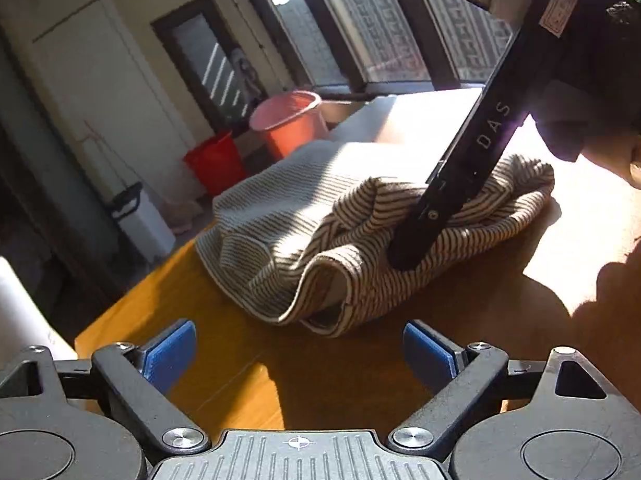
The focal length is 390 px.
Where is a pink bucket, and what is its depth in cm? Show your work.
Location: (288, 120)
Endpoints: (262, 134), (319, 108)
Apparent size = √((319 - 262)² + (134 - 108)²) = 63 px
Actual size ≈ 34.7 cm
Depth = focal length · actual size / apparent size = 390 · 34.7 / 63 = 214.8 cm
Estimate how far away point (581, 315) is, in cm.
17.9
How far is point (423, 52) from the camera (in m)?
1.358
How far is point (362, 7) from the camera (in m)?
1.578
